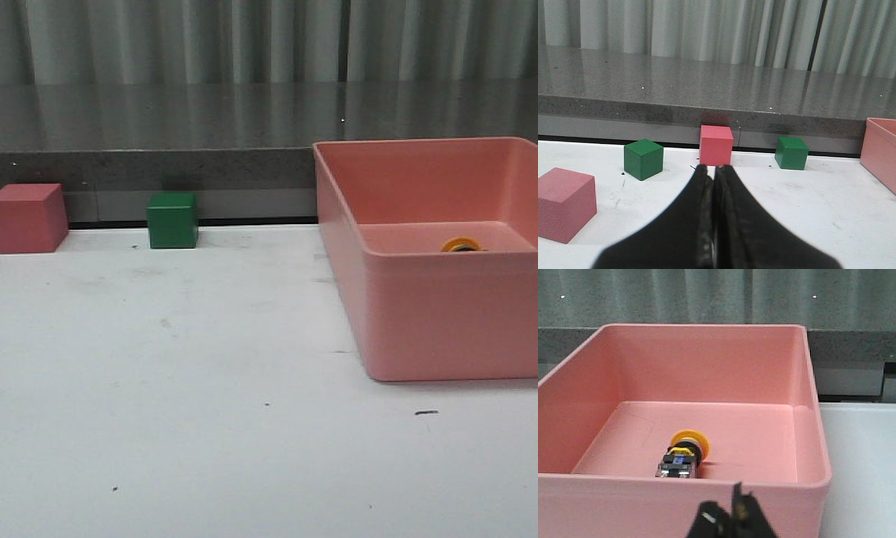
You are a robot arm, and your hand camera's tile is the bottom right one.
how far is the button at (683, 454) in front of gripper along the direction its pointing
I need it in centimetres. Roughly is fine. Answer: 28
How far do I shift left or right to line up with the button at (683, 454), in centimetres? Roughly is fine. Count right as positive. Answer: -4
